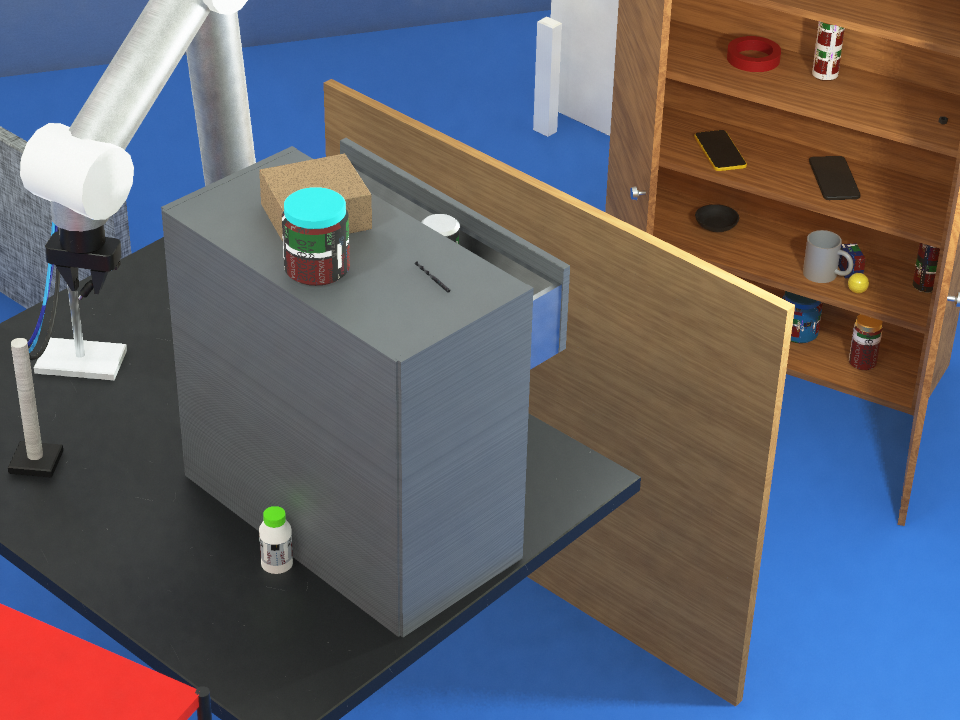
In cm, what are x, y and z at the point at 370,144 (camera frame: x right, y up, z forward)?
(-19.5, 38.4, 371.9)

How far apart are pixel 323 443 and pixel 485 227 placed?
363mm

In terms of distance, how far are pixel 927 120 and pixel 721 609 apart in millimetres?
1119

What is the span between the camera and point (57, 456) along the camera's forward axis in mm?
3076

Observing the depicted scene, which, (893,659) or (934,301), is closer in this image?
(893,659)

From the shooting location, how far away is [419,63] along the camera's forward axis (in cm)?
556.9

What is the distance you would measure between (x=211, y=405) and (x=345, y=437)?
0.306m

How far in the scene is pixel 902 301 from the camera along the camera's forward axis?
4338mm

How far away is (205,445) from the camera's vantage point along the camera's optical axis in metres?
2.980

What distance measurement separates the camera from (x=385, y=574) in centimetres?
276.3

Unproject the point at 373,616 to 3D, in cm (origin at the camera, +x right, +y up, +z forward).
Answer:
(-14.5, -34.8, 283.4)

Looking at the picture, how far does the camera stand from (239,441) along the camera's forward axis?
290.1 centimetres

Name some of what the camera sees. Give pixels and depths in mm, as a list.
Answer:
- bottle (275, 541): 2866 mm

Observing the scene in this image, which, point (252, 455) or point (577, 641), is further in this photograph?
point (577, 641)

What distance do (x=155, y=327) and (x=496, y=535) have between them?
31.24 inches

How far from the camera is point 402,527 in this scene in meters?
2.688

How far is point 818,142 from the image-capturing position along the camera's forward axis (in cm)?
440.4

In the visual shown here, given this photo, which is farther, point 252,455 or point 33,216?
point 33,216
